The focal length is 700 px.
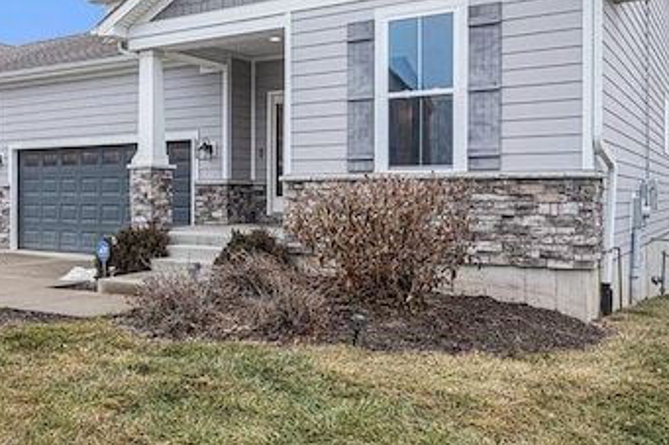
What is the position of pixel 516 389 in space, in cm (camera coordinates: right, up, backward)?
(120, -110, -483)

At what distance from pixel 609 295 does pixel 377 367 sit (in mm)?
4402

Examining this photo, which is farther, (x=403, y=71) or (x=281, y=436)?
(x=403, y=71)

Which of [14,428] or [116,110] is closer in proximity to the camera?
[14,428]

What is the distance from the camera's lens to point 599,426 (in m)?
4.29

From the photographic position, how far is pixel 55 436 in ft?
12.3

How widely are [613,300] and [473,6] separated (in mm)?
3881

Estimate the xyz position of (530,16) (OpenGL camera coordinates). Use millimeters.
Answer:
(2183, 2317, -7912)

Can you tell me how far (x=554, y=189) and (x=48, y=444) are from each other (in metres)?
5.91

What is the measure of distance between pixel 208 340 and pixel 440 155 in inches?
151

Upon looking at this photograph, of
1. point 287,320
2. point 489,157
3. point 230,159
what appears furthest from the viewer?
point 230,159

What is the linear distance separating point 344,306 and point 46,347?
278 centimetres

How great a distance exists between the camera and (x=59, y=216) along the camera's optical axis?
1437cm

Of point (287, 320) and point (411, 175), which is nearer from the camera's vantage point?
point (287, 320)

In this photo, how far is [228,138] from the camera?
12.0 metres

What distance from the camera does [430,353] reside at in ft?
18.7

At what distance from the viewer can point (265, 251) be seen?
8629 millimetres

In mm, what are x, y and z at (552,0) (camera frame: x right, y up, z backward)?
(2389, 2457, -7808)

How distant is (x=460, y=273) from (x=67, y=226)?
30.1 feet

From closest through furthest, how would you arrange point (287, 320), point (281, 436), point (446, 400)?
point (281, 436) → point (446, 400) → point (287, 320)

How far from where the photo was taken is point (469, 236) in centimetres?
732

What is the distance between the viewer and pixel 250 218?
12394 mm

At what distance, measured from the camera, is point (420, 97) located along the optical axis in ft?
27.9
